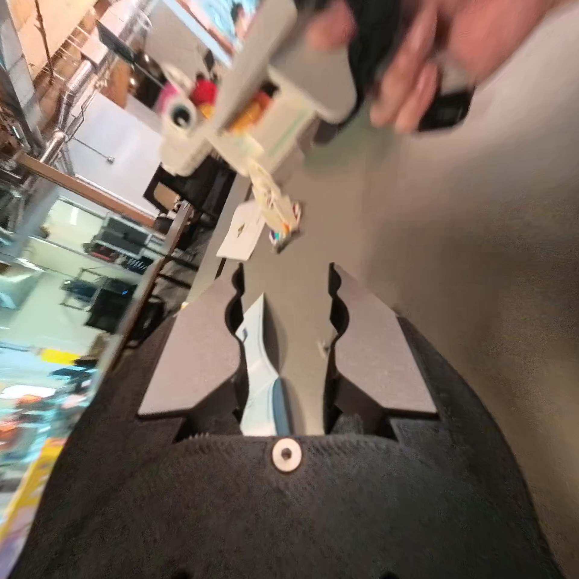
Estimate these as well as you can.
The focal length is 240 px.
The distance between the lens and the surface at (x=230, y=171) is 2.12 m.
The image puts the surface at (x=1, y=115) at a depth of 3.13 m.
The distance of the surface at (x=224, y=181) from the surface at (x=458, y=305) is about 2.28 m.
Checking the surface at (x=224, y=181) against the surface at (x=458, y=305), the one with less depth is the surface at (x=458, y=305).
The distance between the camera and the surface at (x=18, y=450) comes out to 3.86 m.
